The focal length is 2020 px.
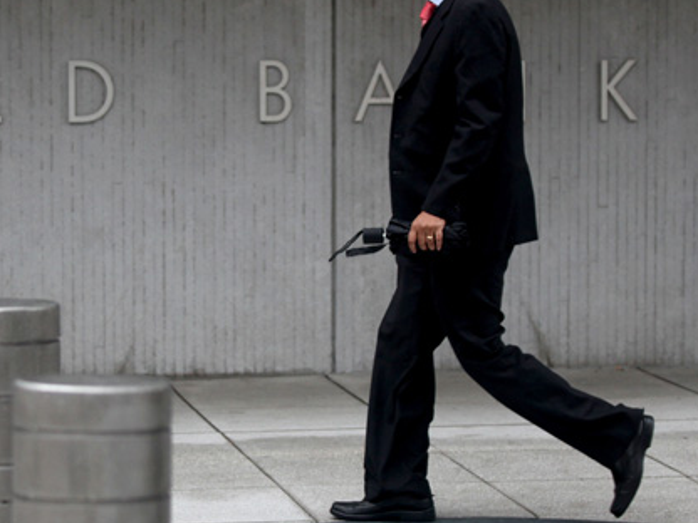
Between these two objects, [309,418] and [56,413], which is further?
[309,418]

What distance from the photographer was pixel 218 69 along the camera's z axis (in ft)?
32.2

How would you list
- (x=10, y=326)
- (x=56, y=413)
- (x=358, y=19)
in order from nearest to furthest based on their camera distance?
1. (x=56, y=413)
2. (x=10, y=326)
3. (x=358, y=19)

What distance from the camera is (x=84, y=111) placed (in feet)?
31.8

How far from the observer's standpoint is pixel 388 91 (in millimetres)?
9951

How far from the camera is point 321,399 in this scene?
9.36 meters

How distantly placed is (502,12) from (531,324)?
3733 millimetres

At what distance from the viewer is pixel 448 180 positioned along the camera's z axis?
21.5ft

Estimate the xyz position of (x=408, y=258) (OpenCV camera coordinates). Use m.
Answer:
(0.20, -0.01, 6.69)

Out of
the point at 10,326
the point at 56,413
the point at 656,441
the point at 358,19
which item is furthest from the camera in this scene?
the point at 358,19

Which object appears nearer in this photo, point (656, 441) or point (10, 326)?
point (10, 326)

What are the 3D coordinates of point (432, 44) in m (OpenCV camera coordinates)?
(0.27, -0.71, 6.66)

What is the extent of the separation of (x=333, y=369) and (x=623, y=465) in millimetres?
3551

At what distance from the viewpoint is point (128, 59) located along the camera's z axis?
31.9ft

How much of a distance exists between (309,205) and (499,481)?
2.84 m

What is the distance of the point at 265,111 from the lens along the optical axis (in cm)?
987

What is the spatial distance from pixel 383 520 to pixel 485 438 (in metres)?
1.77

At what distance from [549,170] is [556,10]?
792mm

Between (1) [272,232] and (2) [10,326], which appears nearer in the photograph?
(2) [10,326]

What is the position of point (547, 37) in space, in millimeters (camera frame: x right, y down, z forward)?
(987, -1113, 10109)

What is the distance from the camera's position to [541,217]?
33.2 ft

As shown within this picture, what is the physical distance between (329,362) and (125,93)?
168cm

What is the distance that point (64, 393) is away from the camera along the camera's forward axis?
312cm
